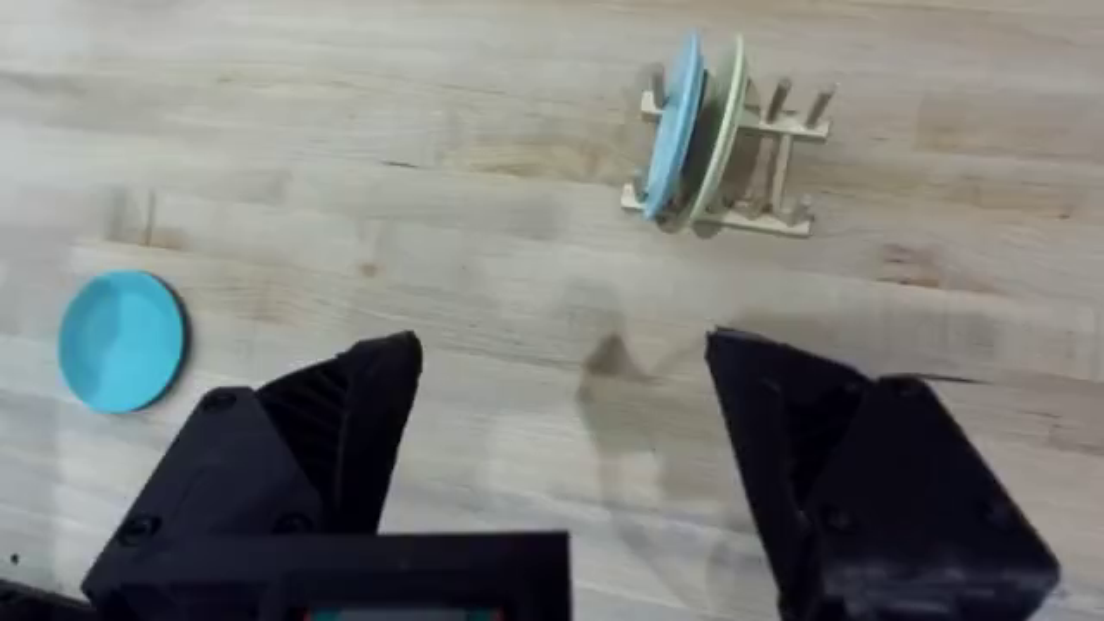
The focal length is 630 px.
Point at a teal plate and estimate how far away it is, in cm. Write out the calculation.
Location: (119, 338)
Edge pixels: (123, 271), (123, 413)
Size in pixels = 413 - 271 = 142 px
Actual size ≈ 11.6 cm
Distance = focal length * actual size / size in pixels = 630 * 11.6 / 142 = 51.5 cm
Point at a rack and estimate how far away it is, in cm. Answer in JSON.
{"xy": [742, 164], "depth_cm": 44.1}
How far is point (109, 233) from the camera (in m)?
0.531
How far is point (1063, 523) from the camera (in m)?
0.390
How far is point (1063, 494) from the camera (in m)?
0.392
